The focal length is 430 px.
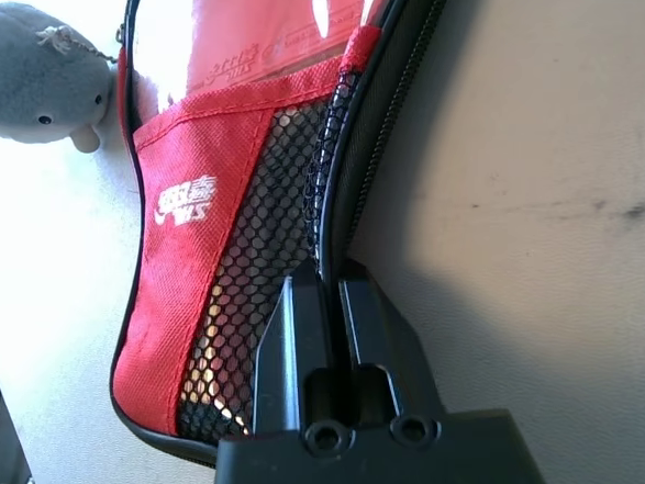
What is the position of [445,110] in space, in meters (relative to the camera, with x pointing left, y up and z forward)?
(-0.036, 0.039, 0.128)

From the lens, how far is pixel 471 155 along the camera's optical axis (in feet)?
0.398

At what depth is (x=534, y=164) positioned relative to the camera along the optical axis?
111mm

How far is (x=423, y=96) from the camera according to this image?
0.435 feet

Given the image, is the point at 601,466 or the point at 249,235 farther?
the point at 249,235

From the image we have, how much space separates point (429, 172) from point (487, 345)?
0.051 m

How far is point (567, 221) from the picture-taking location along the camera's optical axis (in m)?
0.105

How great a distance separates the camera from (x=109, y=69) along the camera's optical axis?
26.1cm

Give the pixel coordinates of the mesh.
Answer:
(256, 281)

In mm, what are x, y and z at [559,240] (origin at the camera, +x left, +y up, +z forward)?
(-58, 0, 105)

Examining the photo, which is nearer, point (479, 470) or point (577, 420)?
point (479, 470)

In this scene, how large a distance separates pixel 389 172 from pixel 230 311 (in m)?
0.066

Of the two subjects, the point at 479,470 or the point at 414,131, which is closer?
the point at 479,470

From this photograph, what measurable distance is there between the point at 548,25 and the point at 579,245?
0.059 meters

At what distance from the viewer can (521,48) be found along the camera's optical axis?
11.7cm

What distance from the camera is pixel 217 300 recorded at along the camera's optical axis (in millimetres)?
136

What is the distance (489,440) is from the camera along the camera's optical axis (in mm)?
61
